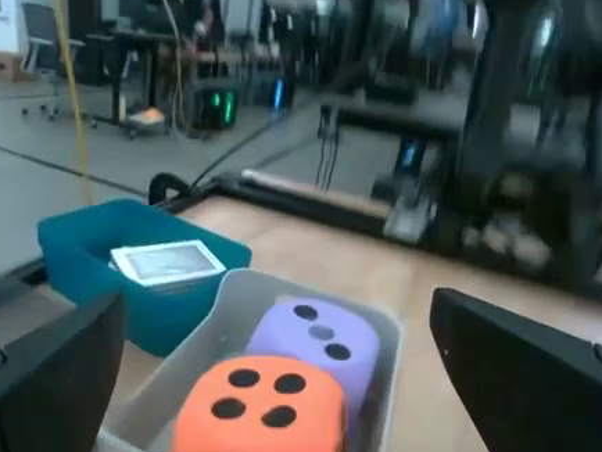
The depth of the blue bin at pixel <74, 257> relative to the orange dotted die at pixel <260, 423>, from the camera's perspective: farther.
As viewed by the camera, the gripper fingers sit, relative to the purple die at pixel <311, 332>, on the left.
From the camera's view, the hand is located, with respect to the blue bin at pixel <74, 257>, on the right.
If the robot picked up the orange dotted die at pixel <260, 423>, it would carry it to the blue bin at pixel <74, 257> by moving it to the left in the frame.
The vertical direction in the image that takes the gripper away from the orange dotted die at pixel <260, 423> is up.
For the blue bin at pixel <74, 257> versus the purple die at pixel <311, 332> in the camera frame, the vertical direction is up.
